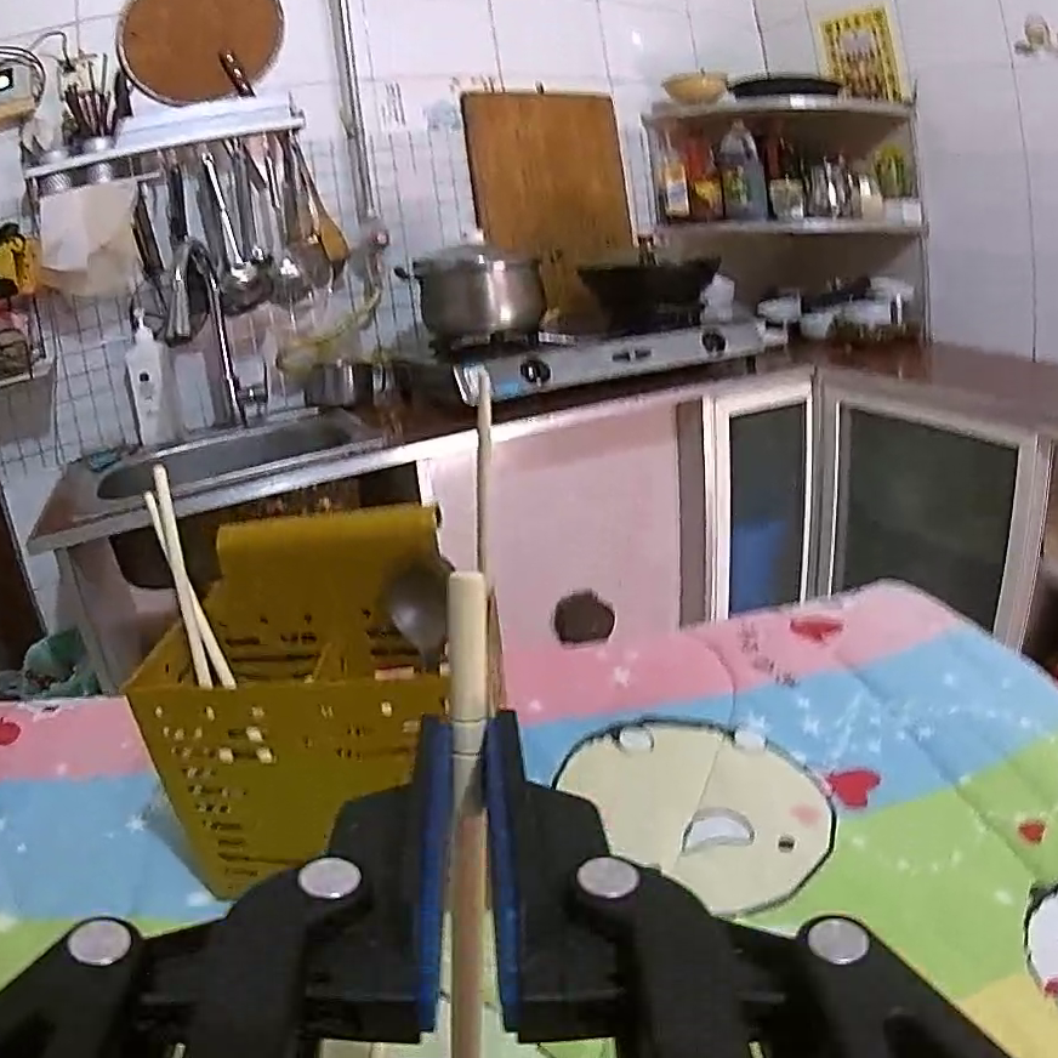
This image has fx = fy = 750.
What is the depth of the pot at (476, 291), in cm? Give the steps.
Real size ~ 23.7 cm
Edges: (419, 302), (541, 275)
Size in pixels = sqrt((541 - 419)**2 + (302 - 275)**2) = 125 px
Depth = focal length * real size / size in pixels = 750 * 23.7 / 125 = 142.2 cm
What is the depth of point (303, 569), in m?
0.338
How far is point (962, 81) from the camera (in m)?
1.292
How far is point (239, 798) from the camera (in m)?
0.300
